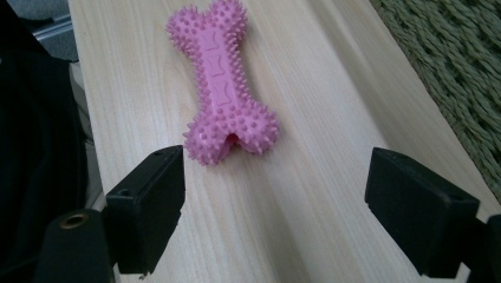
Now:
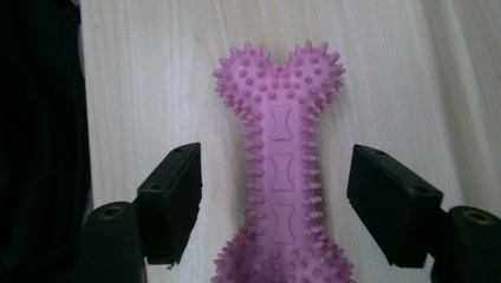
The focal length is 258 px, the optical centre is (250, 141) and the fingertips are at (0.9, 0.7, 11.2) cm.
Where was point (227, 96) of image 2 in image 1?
[175, 37]
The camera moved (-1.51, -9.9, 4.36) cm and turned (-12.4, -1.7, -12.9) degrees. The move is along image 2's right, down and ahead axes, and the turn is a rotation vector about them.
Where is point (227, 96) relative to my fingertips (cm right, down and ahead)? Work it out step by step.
Match in image 1: (175, 37)
Lens distortion: small
Corrected for the turn = (175, 37) rotated by (12.4, 1.7, 12.9) degrees = (209, -50)
Disparity in y = -50 - 96 = -146 px
Pixels from centre = -50 - 141 = -191 px
Depth = (focal length · move down - pixels from centre · move ahead) / disparity = (258 · (-9.9) - (-191) · 4.36) / (-146) = (-2554.2 - (-832.76)) / (-146) = -1721.44 / (-146) = 11.8 cm
Right of the camera = (x - centre x) · depth / focal length = (227 - 250) · 11.8 / 258 = -1.1 cm
Down from the camera = (y - centre y) · depth / focal length = (96 - 141) · 11.8 / 258 = -2.1 cm
Offset = (right, down, depth) - fingertips = (-1.1, -2.1, 11.8) - (0.9, 0.7, 11.2) = (-2.0, -2.8, 0.6) cm
Is that point where the fingertips would close? no
